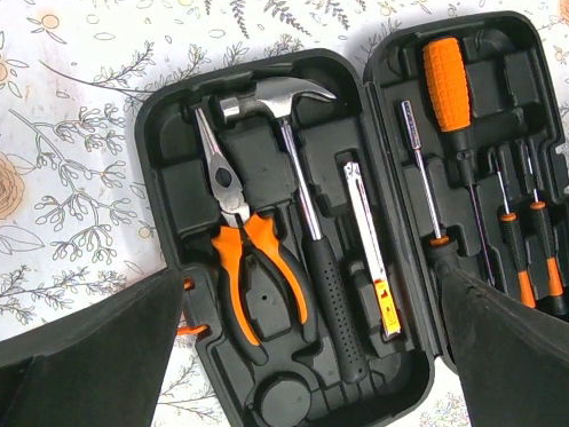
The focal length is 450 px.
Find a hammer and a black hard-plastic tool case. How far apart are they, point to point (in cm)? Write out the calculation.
Hammer: at (271, 96), depth ≈ 27.3 cm
Black hard-plastic tool case: at (358, 127), depth ≈ 29.2 cm
Offset in the image plane ≈ 5.7 cm
Depth offset = 29.2 - 27.3 = 1.9 cm
Straight-line distance = sqrt(offset in the image plane^2 + depth offset^2) = sqrt(5.7^2 + 1.9^2) = 6.0 cm
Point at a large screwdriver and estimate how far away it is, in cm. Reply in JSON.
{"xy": [445, 73], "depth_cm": 30.5}
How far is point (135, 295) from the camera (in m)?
0.114
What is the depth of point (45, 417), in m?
0.074
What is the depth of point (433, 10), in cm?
33.3
